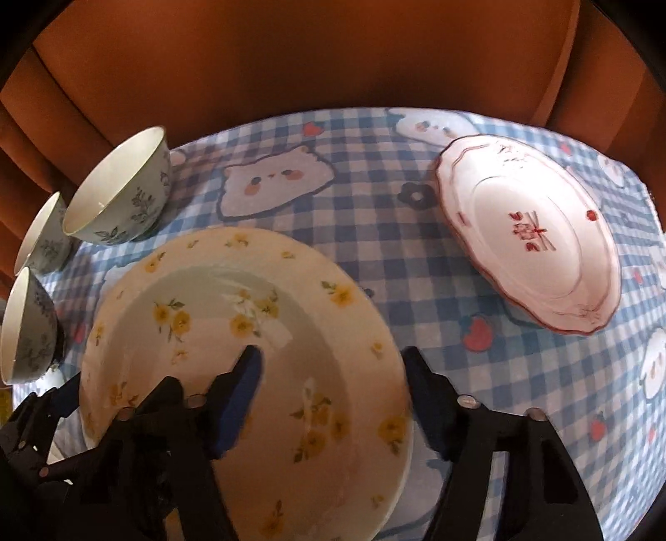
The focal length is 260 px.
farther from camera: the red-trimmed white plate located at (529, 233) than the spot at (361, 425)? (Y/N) Y
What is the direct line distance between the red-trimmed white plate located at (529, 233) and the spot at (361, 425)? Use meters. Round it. 0.18 m
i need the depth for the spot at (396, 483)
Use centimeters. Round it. 8 cm
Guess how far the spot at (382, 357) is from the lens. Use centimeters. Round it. 10 cm
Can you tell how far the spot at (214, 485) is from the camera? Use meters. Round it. 0.04 m
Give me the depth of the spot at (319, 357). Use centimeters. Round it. 11 cm
